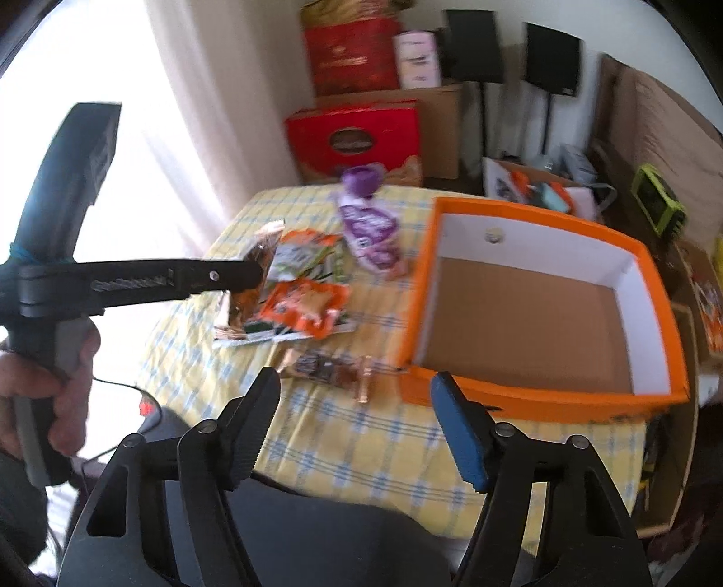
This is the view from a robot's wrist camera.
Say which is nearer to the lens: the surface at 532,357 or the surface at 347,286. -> The surface at 532,357
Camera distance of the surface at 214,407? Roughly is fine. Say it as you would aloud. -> Nine inches
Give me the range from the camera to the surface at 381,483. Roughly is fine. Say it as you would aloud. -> Seven inches
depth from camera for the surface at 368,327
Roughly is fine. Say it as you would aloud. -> Ten inches
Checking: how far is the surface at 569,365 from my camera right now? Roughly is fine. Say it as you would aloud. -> Eight inches
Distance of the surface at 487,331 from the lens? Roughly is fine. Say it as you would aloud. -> Nine inches
